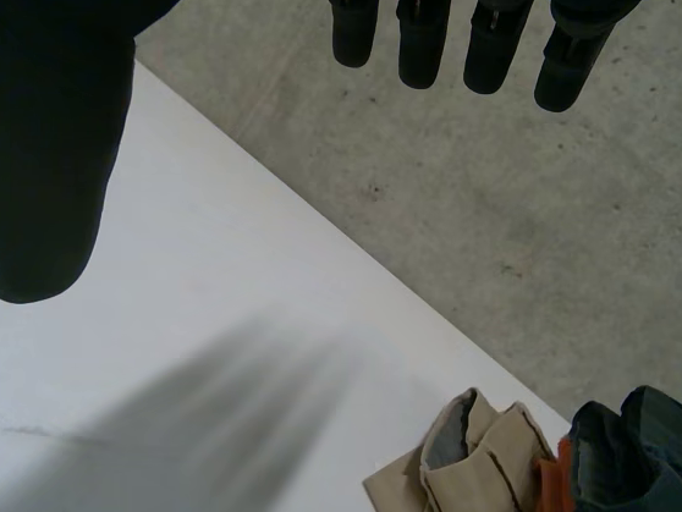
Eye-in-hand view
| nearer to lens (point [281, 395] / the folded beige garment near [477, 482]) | The folded beige garment near [477, 482]. |
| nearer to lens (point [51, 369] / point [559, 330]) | Point [51, 369]. |
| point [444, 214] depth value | 641 millimeters. |
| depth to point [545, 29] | 562 millimeters. |
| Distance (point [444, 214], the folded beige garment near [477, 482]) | 425 millimeters. |
